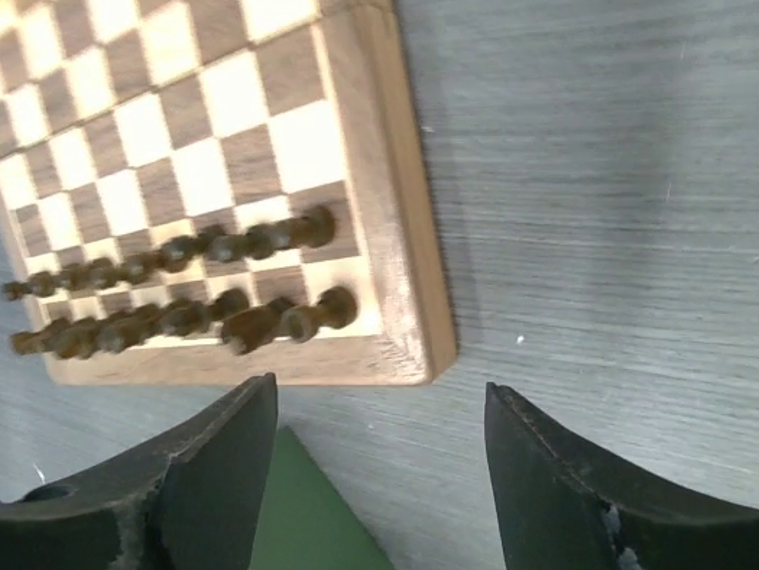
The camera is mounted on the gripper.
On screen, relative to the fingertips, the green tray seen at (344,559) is lower.
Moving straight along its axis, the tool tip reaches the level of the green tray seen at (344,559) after 0.9 centimeters.
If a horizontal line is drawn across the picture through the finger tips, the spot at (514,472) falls below it.
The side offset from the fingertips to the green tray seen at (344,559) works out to 1.9 centimeters left.
